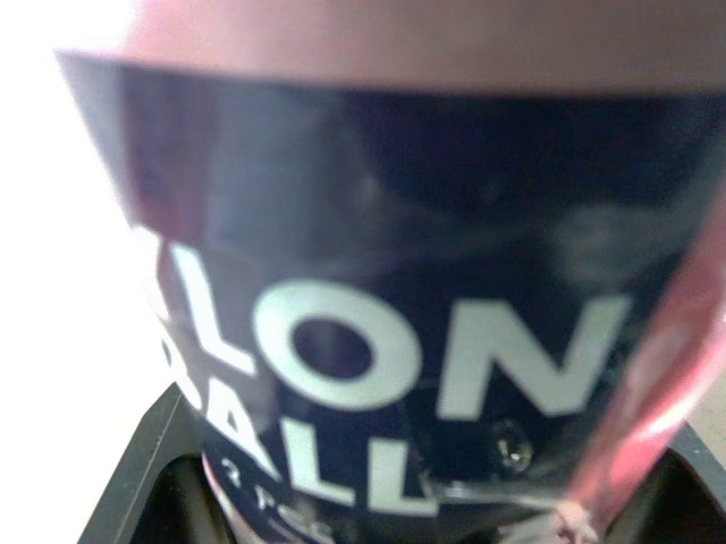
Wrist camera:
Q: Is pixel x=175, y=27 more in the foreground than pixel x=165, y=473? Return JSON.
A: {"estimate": true}
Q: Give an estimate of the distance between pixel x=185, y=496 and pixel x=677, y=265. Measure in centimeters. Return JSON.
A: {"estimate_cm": 7.0}
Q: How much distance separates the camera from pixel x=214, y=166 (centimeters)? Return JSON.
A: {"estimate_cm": 4.3}
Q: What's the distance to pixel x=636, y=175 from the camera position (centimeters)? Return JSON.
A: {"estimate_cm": 4.0}
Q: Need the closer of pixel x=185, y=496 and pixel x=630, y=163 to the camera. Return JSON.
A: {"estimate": "pixel x=630, y=163"}
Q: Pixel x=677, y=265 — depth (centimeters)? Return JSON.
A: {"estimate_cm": 4.7}
